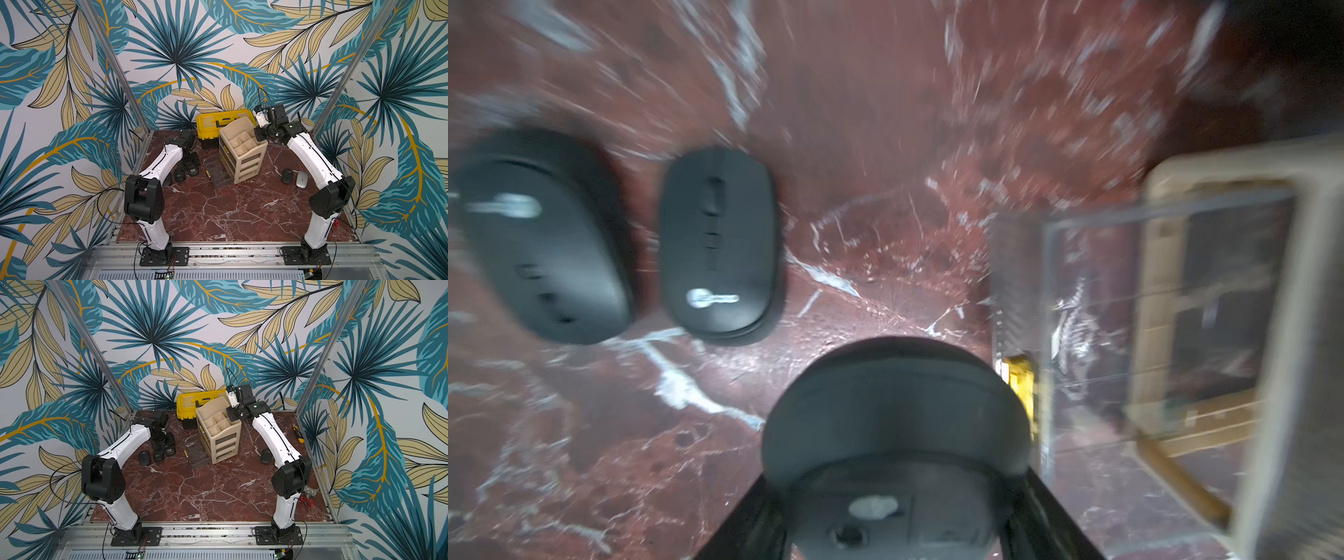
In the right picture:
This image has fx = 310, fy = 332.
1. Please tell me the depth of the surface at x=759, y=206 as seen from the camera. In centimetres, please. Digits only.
15.8
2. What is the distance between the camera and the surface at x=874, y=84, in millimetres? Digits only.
169
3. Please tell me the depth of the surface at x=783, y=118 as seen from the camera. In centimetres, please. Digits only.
16.7
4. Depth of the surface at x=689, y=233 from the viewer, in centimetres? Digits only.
14.9
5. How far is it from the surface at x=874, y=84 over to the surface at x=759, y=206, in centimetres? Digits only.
8.6
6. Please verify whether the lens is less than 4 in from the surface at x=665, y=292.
No.
